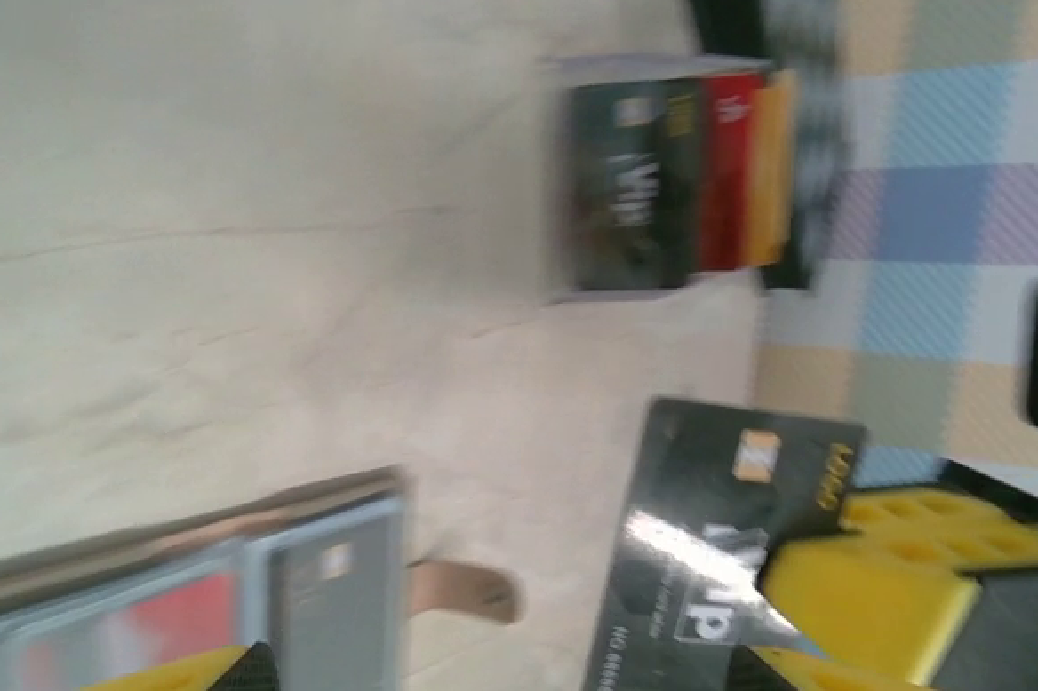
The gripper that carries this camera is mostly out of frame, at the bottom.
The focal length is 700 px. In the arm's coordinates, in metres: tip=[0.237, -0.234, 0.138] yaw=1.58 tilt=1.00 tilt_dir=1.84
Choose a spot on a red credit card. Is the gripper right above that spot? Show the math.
Red credit card: at (729, 93)
Where the gripper would land: (46, 503)
Offset right in the image ≈ 0.281 m
Offset up in the image ≈ 0.128 m
Image right, in the arm's axes = (cos(yaw), sin(yaw)) = (cos(1.58), sin(1.58)) = (-0.009, 1.000)
Image up, in the arm's axes = (-sin(yaw), cos(yaw)) = (-1.000, -0.009)
Move = offset right · image right + offset up · image up = 0.281 · (-0.009, 1.000) + 0.128 · (-1.000, -0.009) = (-0.131, 0.280) m
New position = tip + move = (0.237, -0.234) + (-0.131, 0.280) = (0.106, 0.046) m
Distance to move = √((-0.131)² + 0.280²) = 0.309 m
Lined up (within 0.02 m)? 0.309 ≥ 0.02, so no
